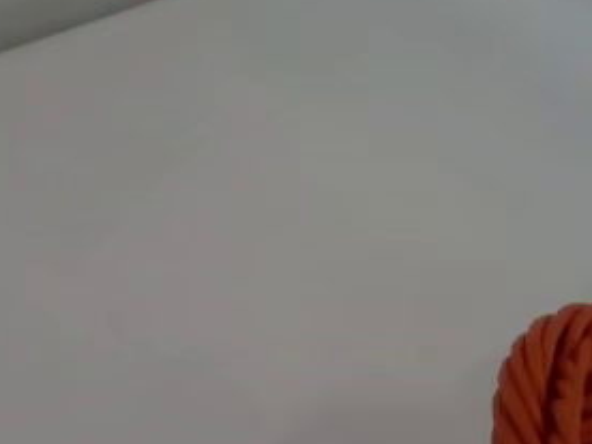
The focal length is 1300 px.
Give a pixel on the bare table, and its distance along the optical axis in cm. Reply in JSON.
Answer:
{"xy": [43, 421], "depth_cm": 36.0}

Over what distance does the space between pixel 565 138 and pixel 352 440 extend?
0.516 feet

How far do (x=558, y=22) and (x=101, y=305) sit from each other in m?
0.227

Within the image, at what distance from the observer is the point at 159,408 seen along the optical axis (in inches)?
14.46

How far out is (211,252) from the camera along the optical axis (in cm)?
41.1

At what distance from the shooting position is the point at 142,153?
17.24 inches

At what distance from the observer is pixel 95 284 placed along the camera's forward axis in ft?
1.301

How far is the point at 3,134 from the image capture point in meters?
0.435

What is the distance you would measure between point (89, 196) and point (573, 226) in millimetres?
160

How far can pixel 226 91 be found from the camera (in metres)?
0.464

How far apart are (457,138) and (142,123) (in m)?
0.110

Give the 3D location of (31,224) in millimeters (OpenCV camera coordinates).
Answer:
(-83, 1, 410)

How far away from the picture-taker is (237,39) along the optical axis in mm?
485

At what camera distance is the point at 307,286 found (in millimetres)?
406

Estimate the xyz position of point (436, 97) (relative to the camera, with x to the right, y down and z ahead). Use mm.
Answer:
(51, -45, 475)
